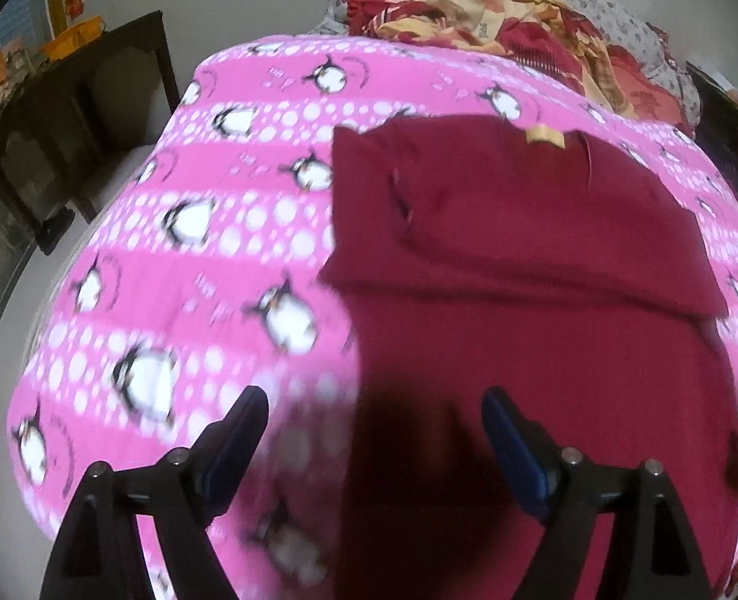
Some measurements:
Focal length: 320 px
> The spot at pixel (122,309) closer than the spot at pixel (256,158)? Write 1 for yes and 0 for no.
1
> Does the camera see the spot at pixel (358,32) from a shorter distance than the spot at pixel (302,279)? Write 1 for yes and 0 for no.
0
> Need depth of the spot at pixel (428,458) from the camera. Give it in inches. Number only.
6
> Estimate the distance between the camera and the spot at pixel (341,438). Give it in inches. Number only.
6
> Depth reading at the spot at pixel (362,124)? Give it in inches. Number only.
11
